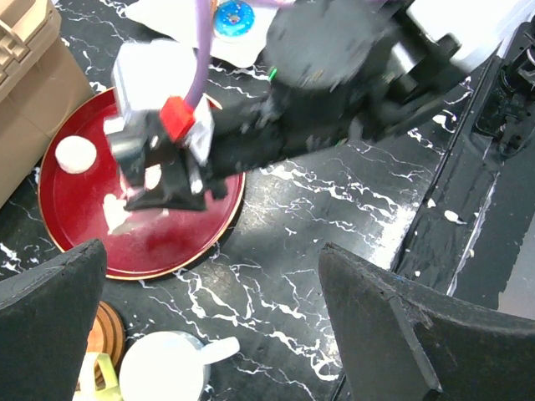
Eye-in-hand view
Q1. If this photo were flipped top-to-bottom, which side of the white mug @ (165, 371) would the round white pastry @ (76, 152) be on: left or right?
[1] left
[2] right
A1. 1

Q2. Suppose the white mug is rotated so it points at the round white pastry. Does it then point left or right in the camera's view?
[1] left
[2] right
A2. 1

